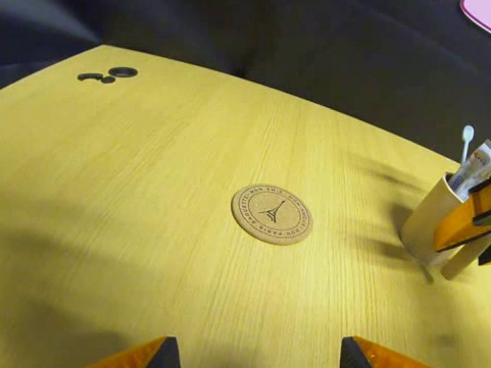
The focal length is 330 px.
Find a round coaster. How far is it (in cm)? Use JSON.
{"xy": [272, 214], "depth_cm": 35.0}
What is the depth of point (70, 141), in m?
0.338
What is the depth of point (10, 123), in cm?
32.3
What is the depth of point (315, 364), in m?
0.228
